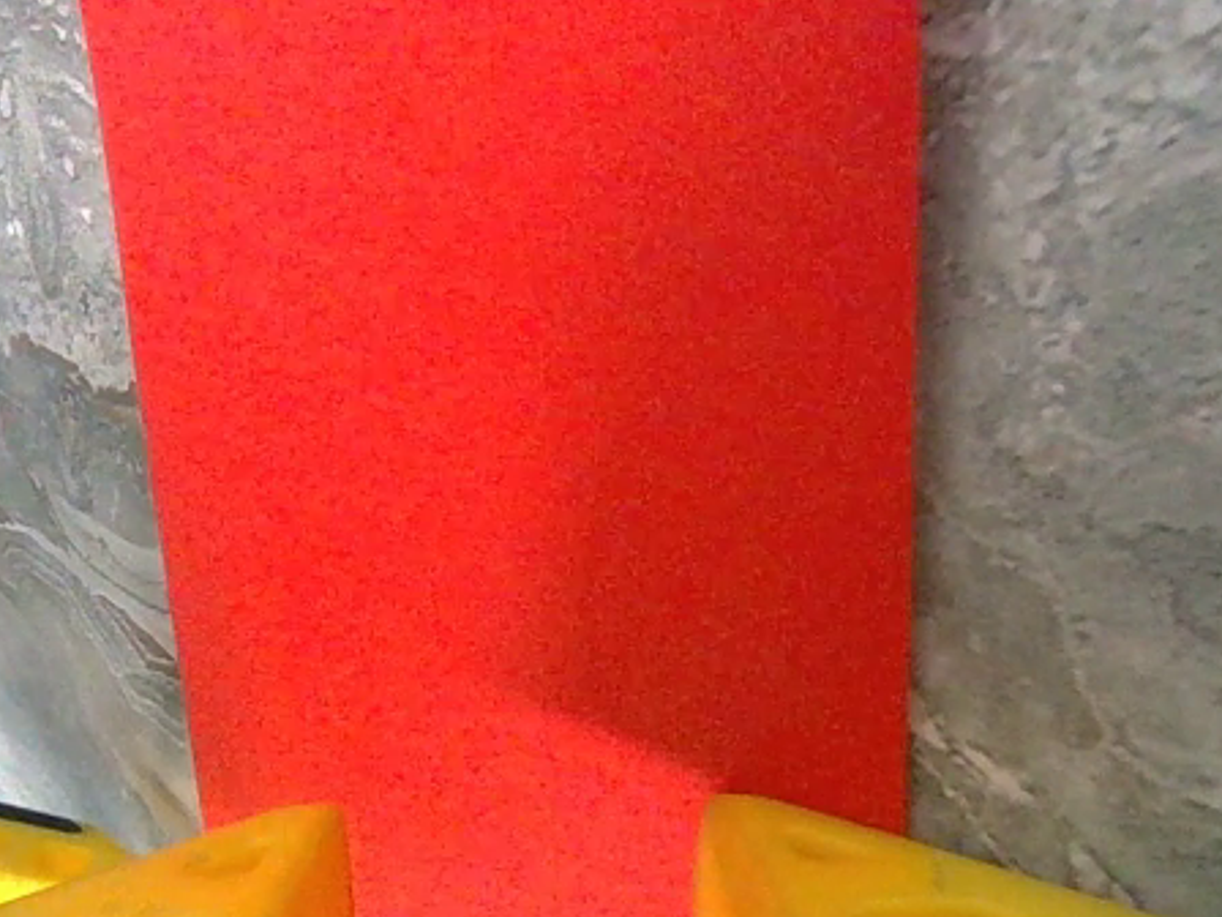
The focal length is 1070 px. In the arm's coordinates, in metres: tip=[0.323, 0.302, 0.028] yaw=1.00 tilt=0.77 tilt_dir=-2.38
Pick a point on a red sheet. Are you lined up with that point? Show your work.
Red sheet: at (508, 96)
Spot straight below the gripper: (601, 802)
Gap right in the picture ≈ -0.007 m
Gap up in the picture ≈ 0.063 m
Picture right, in the arm's axes = (cos(yaw), sin(yaw)) = (cos(1.00), sin(1.00)) = (0.540, 0.841)
Picture up, in the arm's axes = (-sin(yaw), cos(yaw)) = (-0.841, 0.540)
Move = gap right × picture right + gap up × picture up = -0.007 × (0.540, 0.841) + 0.063 × (-0.841, 0.540) = (-0.057, 0.028) m
Goal = tip + move = (0.323, 0.302) + (-0.057, 0.028) = (0.266, 0.330) m
Length of the move = √((-0.057)² + 0.028²) = 0.064 m
Lined up (within 0.02 m)? 0.064 ≥ 0.02, so no
